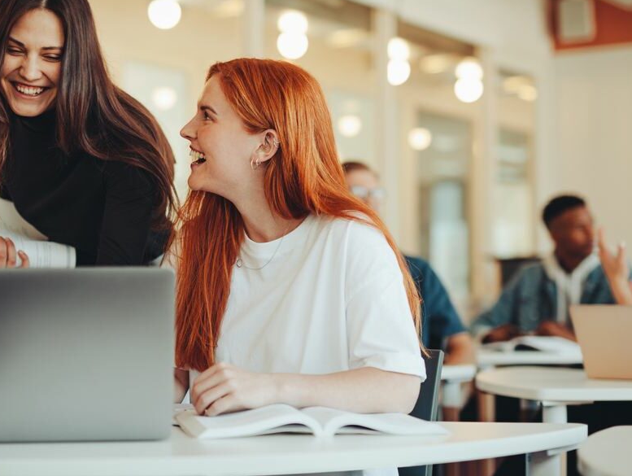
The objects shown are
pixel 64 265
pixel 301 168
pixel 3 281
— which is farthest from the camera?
pixel 64 265

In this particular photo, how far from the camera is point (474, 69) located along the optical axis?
7.80m

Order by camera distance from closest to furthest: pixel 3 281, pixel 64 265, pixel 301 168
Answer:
1. pixel 3 281
2. pixel 301 168
3. pixel 64 265

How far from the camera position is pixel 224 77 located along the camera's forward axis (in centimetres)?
187

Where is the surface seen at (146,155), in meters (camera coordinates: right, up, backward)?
(-0.38, 0.18, -2.22)

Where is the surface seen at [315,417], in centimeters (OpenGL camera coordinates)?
(0, -26, -146)

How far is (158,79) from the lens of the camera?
5.06 m

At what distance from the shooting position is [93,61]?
2.23 metres

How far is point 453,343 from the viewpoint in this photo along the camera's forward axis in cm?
352

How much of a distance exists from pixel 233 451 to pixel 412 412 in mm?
652

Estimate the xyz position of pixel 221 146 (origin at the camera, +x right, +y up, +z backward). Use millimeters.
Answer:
(-173, 167, -1844)

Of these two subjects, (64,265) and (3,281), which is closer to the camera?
(3,281)

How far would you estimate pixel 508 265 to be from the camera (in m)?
6.16

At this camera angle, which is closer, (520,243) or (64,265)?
(64,265)

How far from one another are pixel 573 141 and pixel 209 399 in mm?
7576

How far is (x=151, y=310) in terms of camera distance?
130 centimetres

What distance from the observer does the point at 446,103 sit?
758 centimetres

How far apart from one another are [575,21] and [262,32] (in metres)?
3.82

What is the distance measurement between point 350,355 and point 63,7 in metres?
1.06

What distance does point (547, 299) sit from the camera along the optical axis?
4.45 m

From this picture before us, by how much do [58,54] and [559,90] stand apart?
277 inches

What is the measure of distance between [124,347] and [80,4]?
46.8 inches
